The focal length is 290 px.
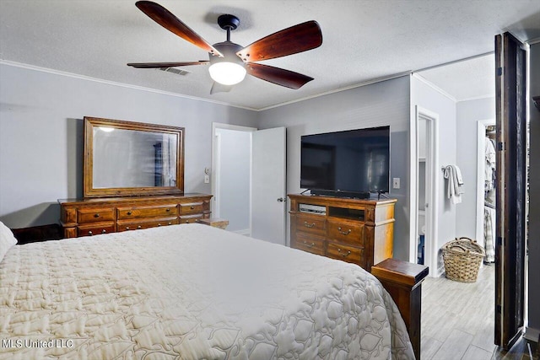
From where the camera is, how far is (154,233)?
6.64 feet

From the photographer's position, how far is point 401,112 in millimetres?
3086

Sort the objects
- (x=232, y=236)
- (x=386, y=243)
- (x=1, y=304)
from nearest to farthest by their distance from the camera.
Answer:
(x=1, y=304)
(x=232, y=236)
(x=386, y=243)

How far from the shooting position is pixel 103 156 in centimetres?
336

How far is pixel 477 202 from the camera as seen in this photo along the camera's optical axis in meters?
3.91

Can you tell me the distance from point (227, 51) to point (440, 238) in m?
3.39

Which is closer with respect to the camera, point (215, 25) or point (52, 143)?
point (215, 25)

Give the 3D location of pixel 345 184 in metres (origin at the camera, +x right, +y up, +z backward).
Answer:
(0.87, -0.05, -3.28)

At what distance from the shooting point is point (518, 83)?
213 cm

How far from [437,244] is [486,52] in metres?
2.22

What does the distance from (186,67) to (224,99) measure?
52.0 inches

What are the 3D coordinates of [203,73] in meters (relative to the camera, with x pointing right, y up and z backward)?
(-0.73, 1.17, -3.14)

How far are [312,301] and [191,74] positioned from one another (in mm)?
2841

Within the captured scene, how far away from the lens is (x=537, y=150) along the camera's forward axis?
85.4 inches

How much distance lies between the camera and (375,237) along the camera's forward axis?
110 inches

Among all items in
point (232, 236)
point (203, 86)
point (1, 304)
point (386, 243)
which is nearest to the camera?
point (1, 304)

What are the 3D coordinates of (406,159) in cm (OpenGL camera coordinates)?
(144, 21, -303)

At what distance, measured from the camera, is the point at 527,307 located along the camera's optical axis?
2242mm

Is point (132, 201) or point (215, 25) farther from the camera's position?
point (132, 201)

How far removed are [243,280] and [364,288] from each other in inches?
20.6

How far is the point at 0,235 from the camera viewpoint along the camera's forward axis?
1.50 metres

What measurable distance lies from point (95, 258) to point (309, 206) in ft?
7.99
